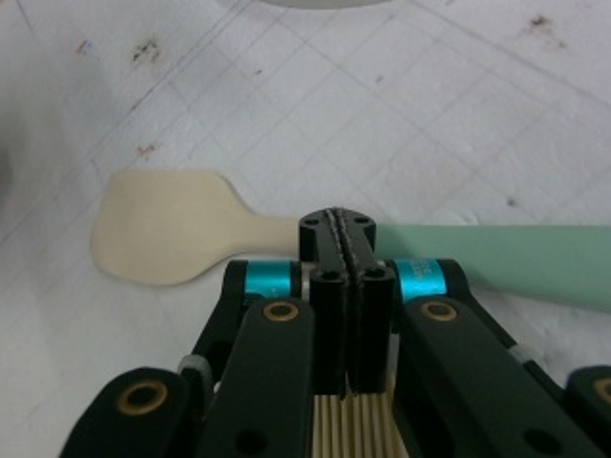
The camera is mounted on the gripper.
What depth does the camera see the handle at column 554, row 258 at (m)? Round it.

0.09 metres

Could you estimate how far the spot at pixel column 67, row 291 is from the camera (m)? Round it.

0.15 metres

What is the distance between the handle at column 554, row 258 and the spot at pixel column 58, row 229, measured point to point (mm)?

176 millimetres

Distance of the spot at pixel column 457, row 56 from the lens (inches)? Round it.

5 inches

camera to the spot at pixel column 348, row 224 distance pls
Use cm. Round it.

9 centimetres

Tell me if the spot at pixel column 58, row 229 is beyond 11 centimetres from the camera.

yes

